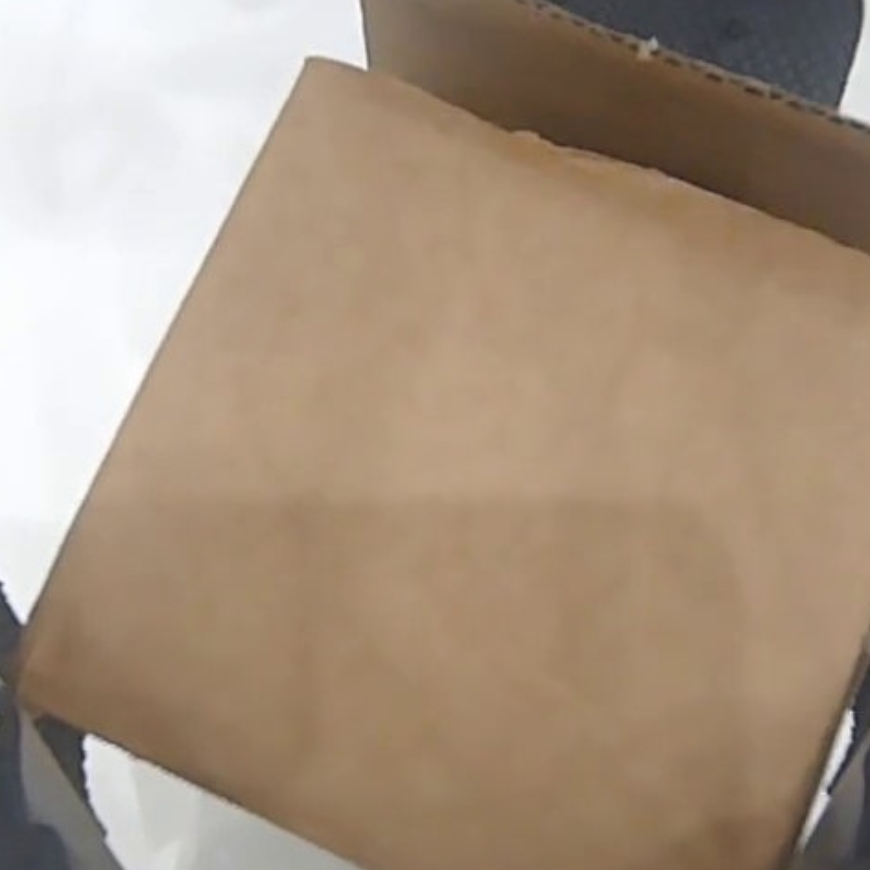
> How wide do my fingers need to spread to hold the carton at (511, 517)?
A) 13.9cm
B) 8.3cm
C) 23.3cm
B)
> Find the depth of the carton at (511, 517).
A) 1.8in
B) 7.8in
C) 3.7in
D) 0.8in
C)
